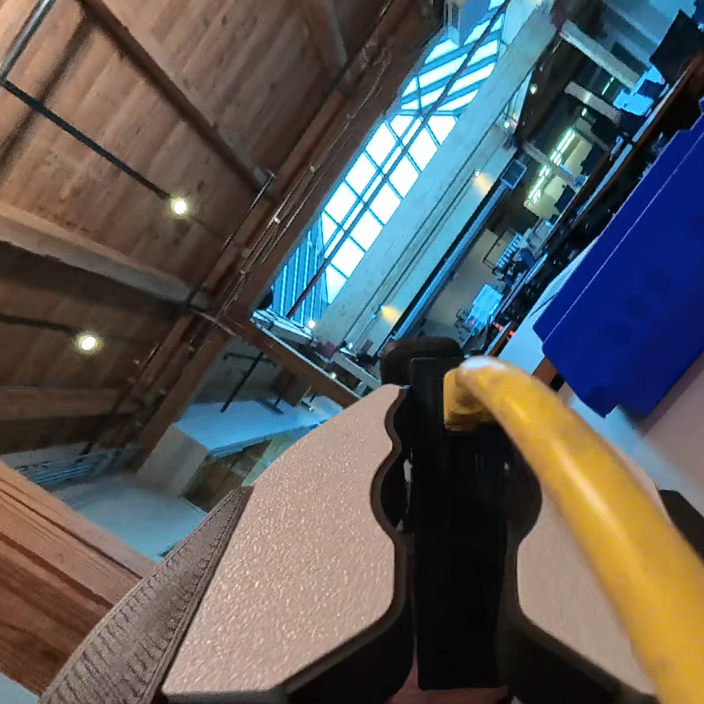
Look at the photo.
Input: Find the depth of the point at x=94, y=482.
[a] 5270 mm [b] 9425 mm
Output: [a] 5270 mm
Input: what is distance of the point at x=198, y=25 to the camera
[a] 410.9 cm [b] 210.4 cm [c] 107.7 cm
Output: [a] 410.9 cm
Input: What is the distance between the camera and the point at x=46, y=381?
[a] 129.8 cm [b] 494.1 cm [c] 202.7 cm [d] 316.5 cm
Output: [b] 494.1 cm
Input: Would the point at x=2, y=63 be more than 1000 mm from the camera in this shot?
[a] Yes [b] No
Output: [a] Yes
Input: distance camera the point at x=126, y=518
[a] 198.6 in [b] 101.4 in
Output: [a] 198.6 in
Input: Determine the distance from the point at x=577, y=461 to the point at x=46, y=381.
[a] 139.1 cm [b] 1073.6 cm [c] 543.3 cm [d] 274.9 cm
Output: [c] 543.3 cm
